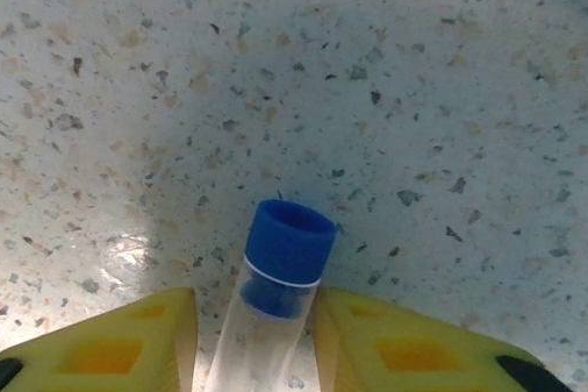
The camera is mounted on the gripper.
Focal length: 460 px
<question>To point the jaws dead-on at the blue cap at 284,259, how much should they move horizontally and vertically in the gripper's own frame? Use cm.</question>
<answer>0.5 to the right / 1.7 up</answer>
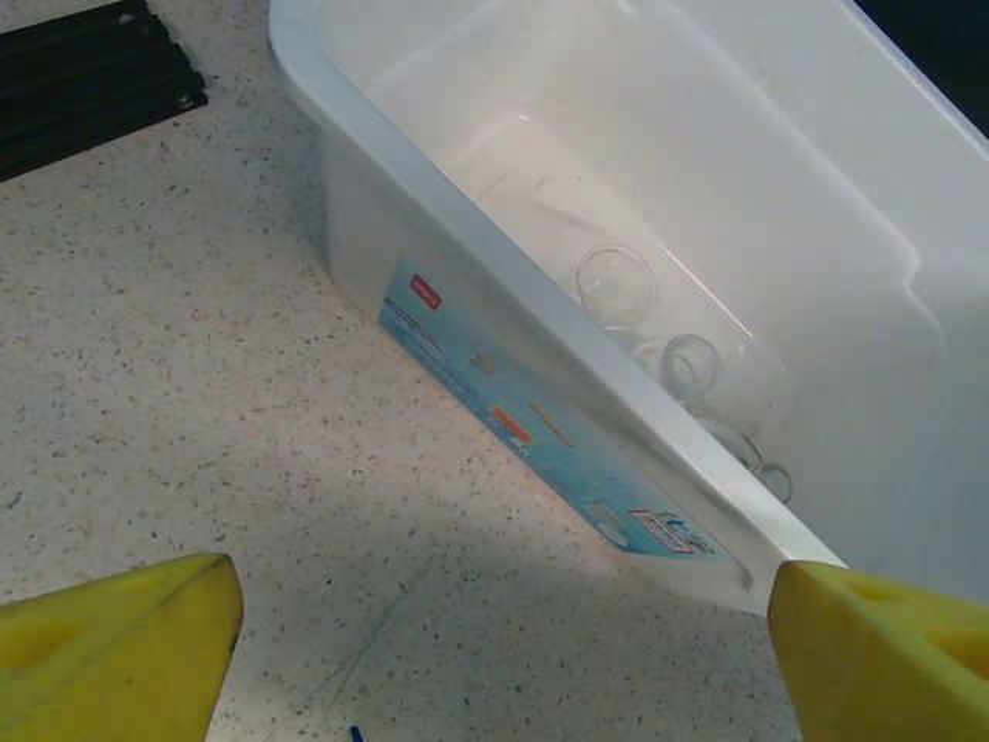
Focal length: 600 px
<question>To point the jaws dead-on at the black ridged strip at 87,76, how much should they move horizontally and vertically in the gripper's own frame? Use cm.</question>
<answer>21.7 to the left / 6.8 up</answer>
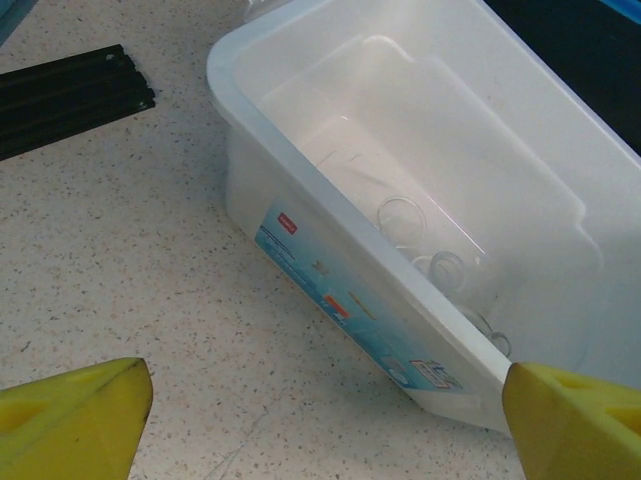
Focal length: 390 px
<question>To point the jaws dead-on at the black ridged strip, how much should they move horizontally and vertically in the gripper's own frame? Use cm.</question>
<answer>21.8 to the left / 3.4 up</answer>
